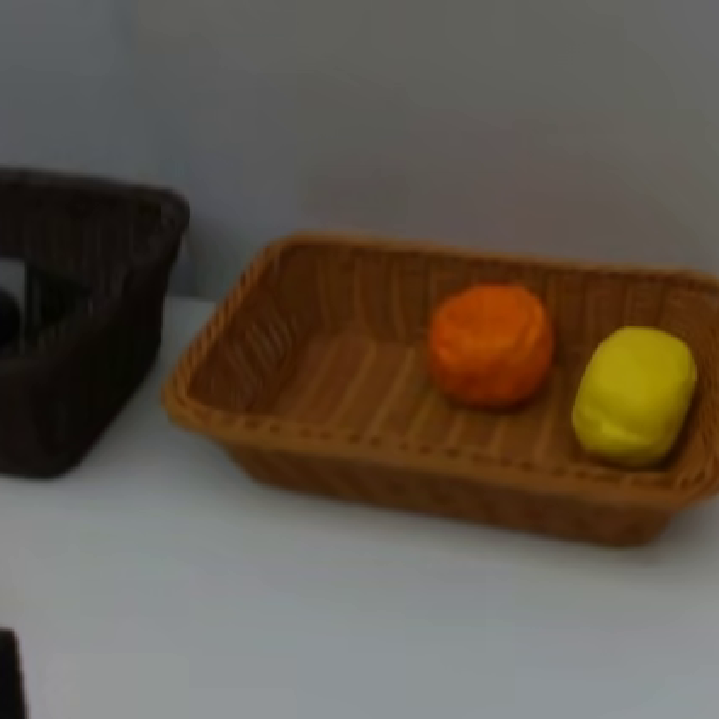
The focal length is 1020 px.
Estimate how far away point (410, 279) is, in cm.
64.6
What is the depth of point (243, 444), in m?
0.514
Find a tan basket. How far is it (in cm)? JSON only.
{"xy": [306, 378], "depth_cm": 64.2}
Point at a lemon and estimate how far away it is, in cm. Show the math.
Location: (638, 383)
Edge pixels: (583, 375), (686, 416)
Span in pixels = sqrt((686 - 583)^2 + (416 - 375)^2) = 111 px
Actual span: about 5.7 cm
Depth = focal length * actual span / span in pixels = 1020 * 5.7 / 111 = 52.4 cm
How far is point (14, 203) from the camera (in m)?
0.675
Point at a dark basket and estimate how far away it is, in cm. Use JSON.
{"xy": [26, 408], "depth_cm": 53.8}
